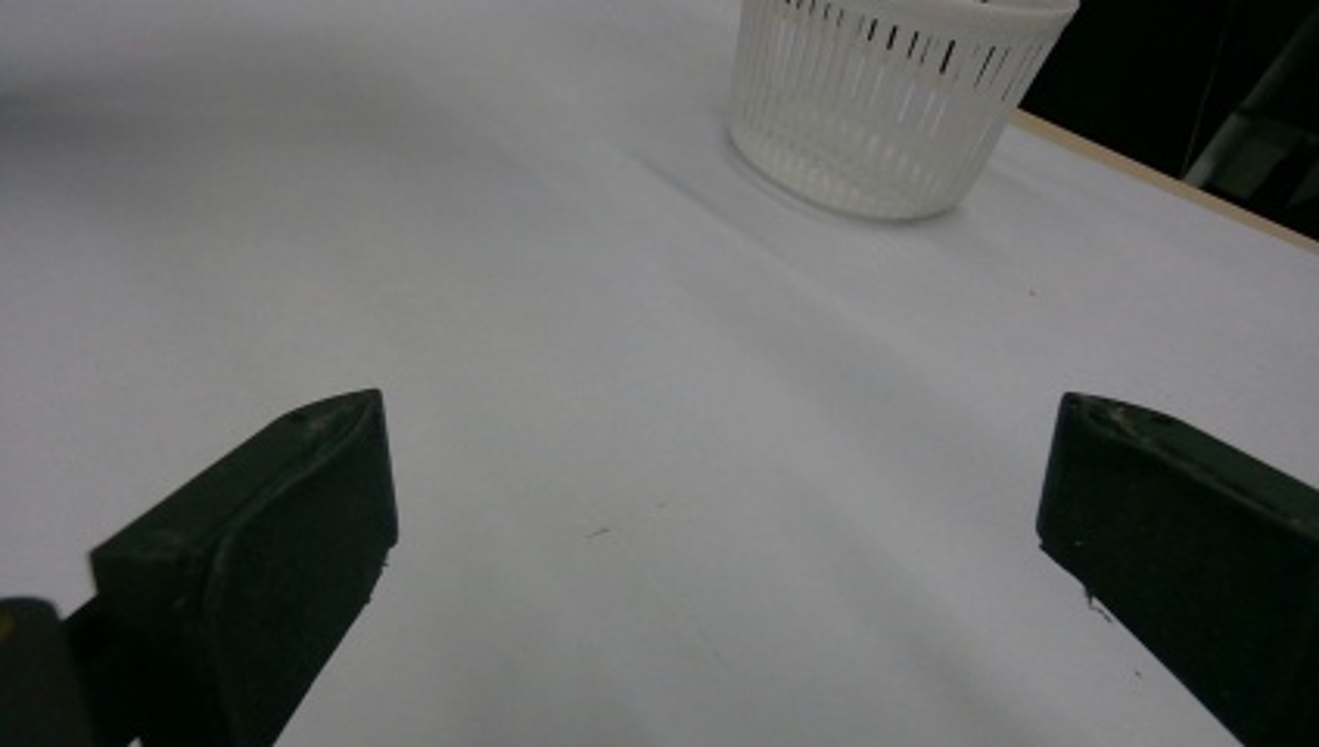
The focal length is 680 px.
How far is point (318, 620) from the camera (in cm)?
7.1
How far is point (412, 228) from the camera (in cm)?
26.1
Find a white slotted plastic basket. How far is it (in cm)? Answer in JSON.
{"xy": [881, 85], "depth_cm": 26.5}
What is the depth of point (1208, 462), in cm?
6.9
